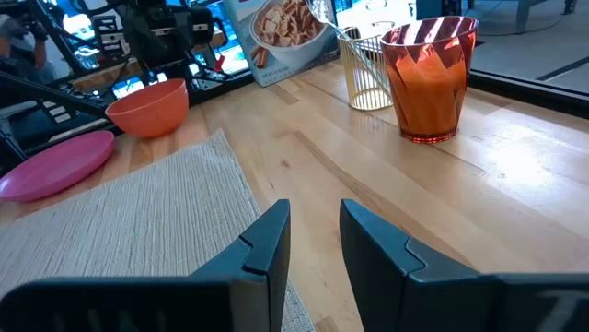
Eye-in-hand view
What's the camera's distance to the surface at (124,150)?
55.9 cm
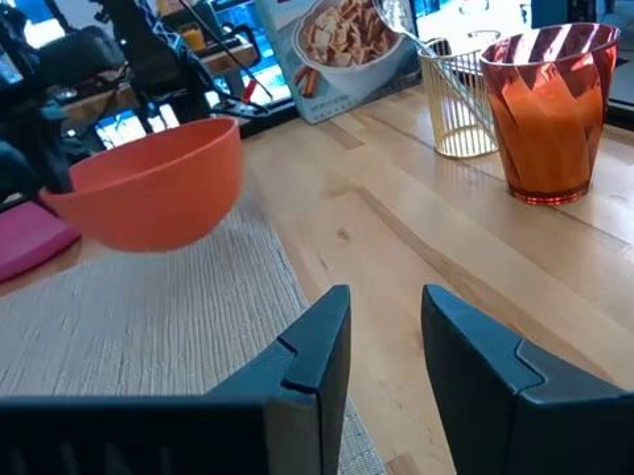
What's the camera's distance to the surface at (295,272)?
35.9 cm
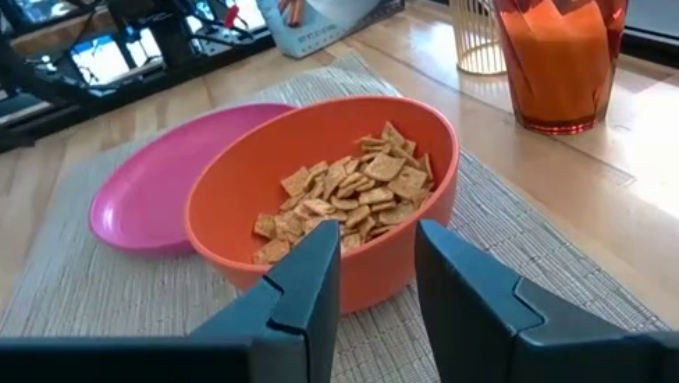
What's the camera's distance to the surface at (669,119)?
30.7 cm
